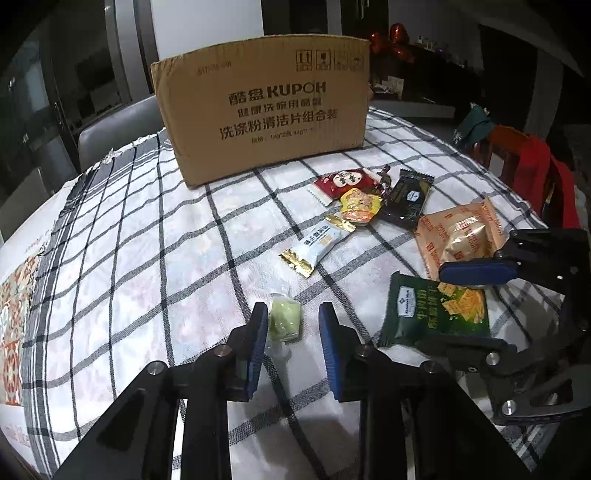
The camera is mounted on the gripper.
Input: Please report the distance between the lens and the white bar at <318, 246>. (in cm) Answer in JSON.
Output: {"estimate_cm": 16.2}
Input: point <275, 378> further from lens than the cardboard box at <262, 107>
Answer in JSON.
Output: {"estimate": false}
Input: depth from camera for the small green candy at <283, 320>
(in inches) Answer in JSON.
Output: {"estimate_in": 5.0}
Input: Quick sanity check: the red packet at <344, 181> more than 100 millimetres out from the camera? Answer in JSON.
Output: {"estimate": true}
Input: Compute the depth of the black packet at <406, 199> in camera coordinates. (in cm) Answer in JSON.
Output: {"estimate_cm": 19.1}
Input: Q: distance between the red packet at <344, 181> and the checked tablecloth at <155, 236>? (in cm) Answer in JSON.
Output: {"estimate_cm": 18.7}
